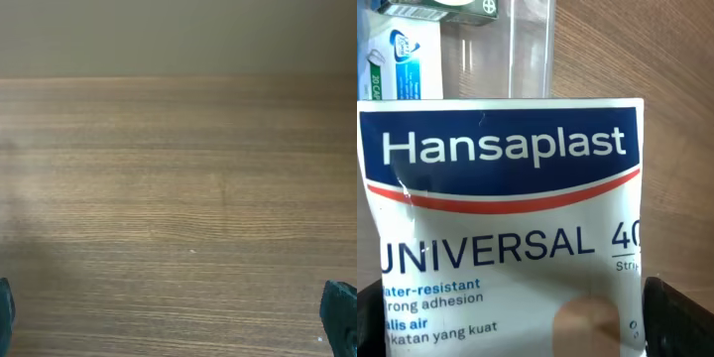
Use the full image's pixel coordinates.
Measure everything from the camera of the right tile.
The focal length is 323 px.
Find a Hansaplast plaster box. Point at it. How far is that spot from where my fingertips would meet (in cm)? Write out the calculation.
Where the fingertips would meet: at (519, 293), depth ~ 9.5 cm
Hansaplast plaster box: at (502, 228), depth ~ 7.3 cm
Ahead = object depth - fingertip depth = 7.3 - 9.5 = -2.2 cm
Right of the fingertips ~ -0.4 cm
Down from the fingertips ~ -2.3 cm
Distance = sqrt(ahead**2 + right**2 + down**2) = sqrt((-2.2)**2 + (-0.4)**2 + (-2.3)**2) = 3.2 cm
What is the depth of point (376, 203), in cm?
6.9
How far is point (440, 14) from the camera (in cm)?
17.7
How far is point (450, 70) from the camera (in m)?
0.239
